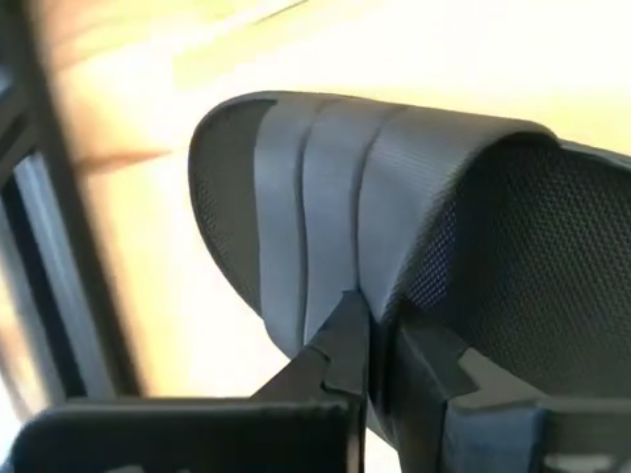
### Check: the point at (216,121) nearer than 3 inches to camera? Return a boolean.
False

### closer one? the point at (95,375) / the point at (454,126)
The point at (454,126).

### is the point at (519,318) closer than 7 inches to the camera
Return a boolean.
True

### What distance separates the point at (454,126) from the point at (112,166)? In inches, please.
8.7 inches.

### Could you figure out which of the point at (318,53) and the point at (97,46) is farther away?
The point at (97,46).

### Q: distance between the point at (318,53) and the point at (95,375)? In inches, please.
9.2 inches.

### Depth of the point at (112,166) from the viewer? In inches, please.
10.1 inches.

